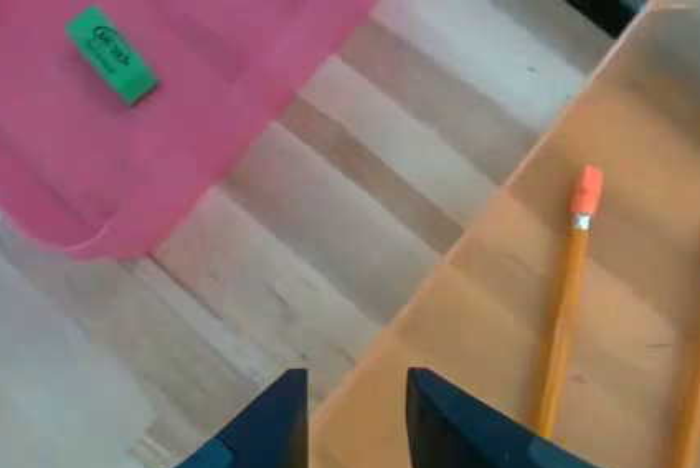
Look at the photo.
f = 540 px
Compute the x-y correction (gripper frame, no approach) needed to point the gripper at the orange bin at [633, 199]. right 142 mm / up 11 mm
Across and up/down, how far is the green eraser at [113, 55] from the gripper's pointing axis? left 106 mm / up 75 mm
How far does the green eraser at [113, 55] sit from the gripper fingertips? ~223 mm
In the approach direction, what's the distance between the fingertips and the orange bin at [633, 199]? ~159 mm
